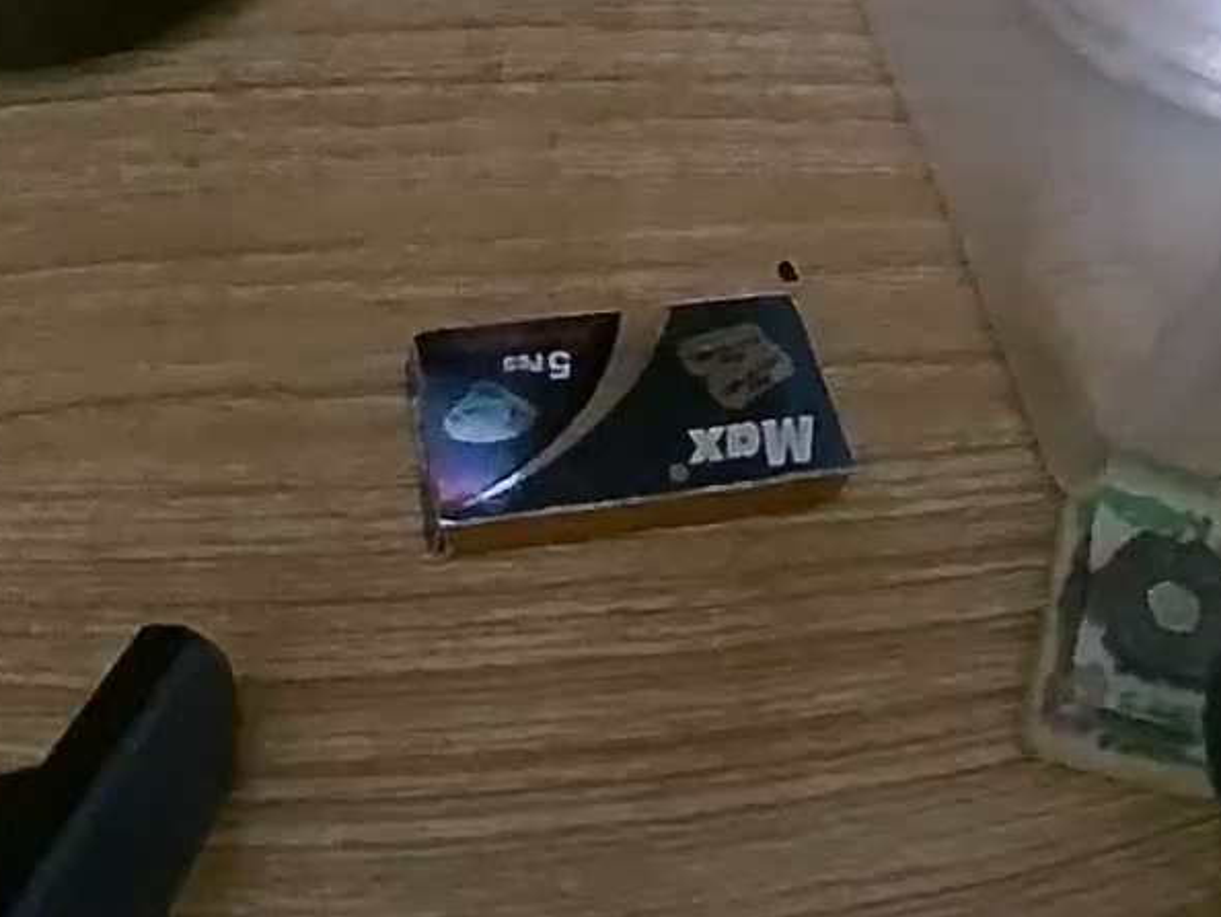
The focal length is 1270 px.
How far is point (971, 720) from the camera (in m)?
0.132
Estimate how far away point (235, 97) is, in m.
0.175
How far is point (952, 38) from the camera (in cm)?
17.3
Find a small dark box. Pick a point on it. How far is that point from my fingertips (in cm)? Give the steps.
Where the fingertips would meet: at (719, 620), depth ≈ 13.1 cm
Small dark box: at (640, 414), depth ≈ 14.3 cm
Ahead = object depth − fingertip depth = 14.3 − 13.1 = 1.2 cm
Right of the fingertips ≈ -0.9 cm
Down from the fingertips ≈ -2.1 cm
Total distance = √(ahead² + right² + down²) = √(1.2² + (-0.9)² + (-2.1)²) = 2.6 cm
